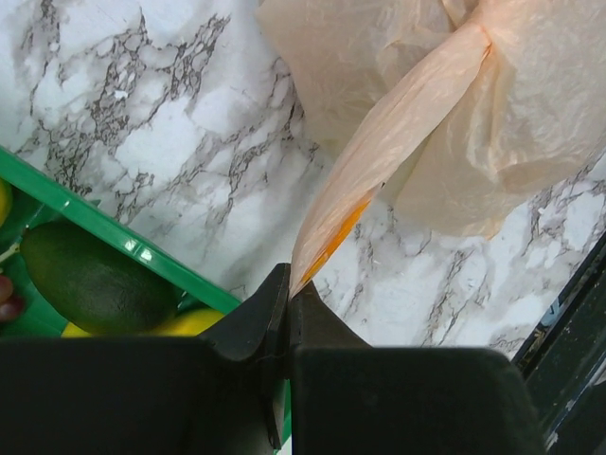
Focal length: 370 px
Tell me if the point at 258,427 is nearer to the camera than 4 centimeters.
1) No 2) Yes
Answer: 1
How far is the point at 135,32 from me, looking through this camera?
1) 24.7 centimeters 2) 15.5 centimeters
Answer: 1
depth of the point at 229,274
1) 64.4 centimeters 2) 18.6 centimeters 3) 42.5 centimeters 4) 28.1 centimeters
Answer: 4
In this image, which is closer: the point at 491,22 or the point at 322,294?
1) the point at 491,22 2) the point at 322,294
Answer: 1
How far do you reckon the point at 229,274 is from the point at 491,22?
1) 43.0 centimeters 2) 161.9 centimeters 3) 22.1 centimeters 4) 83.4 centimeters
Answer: 3
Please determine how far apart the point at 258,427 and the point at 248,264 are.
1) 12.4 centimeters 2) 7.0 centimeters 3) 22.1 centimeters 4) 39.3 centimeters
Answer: 3
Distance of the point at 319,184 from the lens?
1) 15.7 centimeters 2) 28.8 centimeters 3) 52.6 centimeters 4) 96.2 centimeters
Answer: 2
